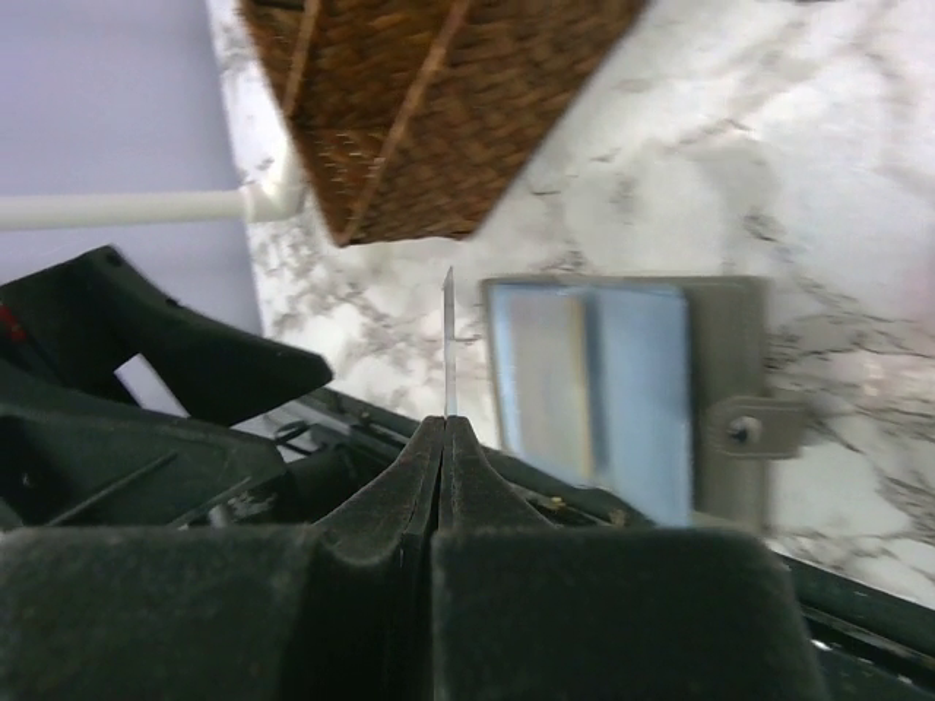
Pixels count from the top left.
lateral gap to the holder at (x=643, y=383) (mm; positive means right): 74
